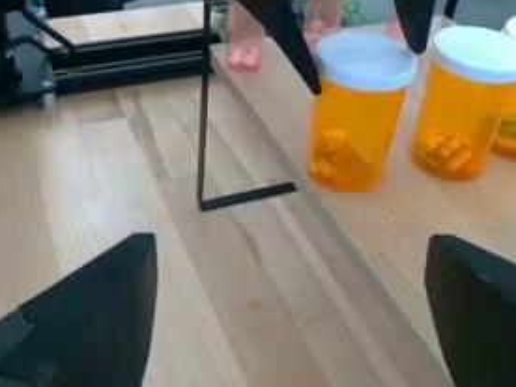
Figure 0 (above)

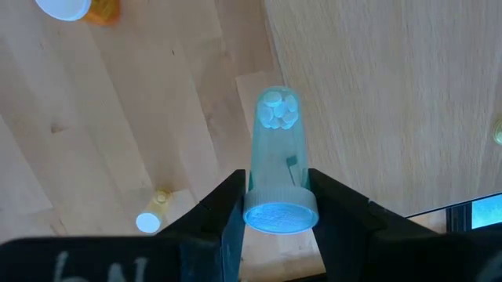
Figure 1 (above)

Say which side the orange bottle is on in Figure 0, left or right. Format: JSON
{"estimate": "right"}

